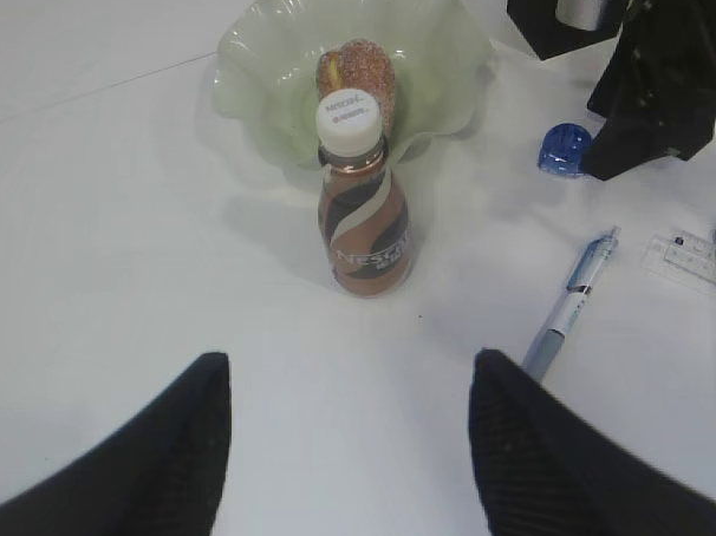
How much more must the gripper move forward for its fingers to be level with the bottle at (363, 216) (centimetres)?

About 20.6 cm.

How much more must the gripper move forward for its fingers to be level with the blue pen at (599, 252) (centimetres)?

About 26.6 cm.

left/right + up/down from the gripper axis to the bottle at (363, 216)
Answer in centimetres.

1.0 cm to the right, then 3.2 cm down.

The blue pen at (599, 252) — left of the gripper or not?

No.

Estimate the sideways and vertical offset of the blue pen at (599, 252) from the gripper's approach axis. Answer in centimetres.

17.2 cm to the right, then 7.7 cm down.

